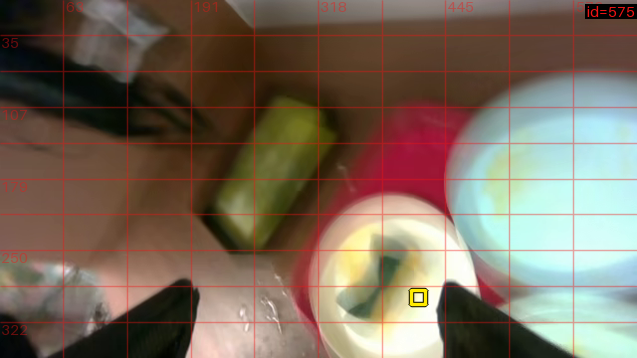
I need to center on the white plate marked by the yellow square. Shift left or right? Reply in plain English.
Going by the photo, right.

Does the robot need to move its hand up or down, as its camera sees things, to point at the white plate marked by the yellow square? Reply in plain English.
Go down to aim at the white plate marked by the yellow square.

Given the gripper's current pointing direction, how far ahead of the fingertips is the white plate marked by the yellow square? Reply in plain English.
I'd say 18.5 centimetres.

